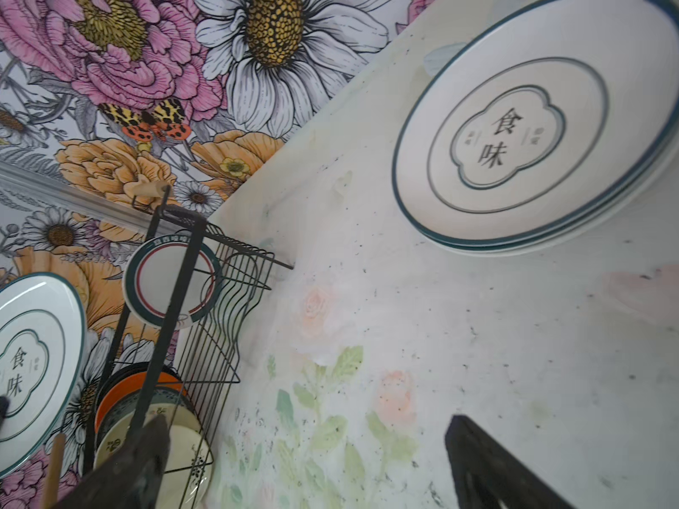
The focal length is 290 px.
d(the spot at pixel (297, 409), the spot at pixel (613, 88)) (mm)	374
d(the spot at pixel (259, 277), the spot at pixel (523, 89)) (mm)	384
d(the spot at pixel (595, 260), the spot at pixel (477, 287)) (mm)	69
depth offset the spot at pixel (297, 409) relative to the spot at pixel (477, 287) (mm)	91
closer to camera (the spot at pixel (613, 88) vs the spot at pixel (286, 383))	spot at pixel (613, 88)
